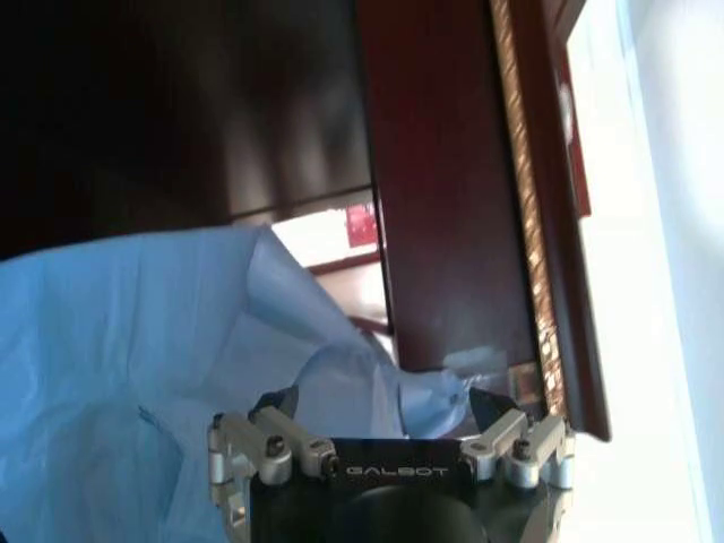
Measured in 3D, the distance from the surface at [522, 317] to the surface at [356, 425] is 7 inches.
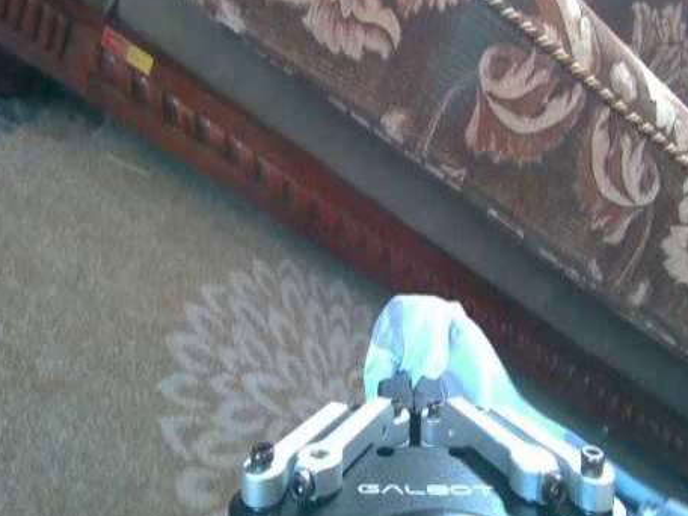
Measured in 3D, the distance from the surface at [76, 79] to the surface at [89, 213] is 5 inches.
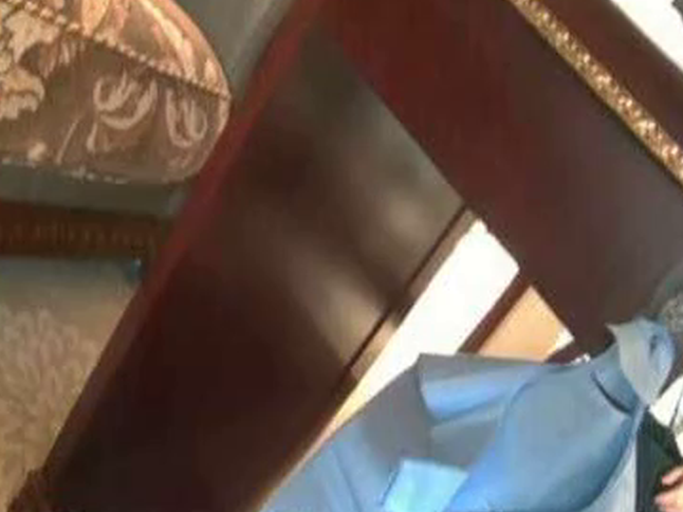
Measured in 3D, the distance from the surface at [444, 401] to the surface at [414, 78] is 9 inches.
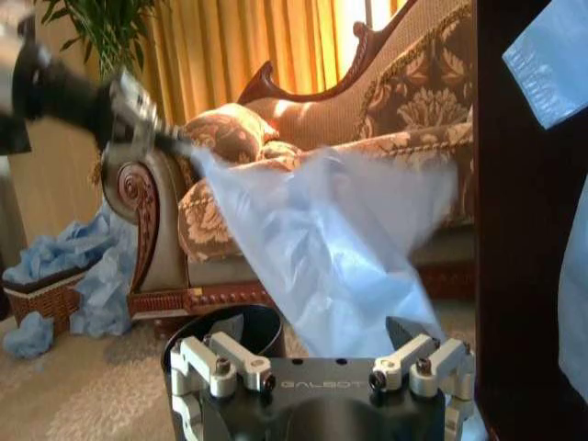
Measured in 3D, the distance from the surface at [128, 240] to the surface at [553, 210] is 64 inches.
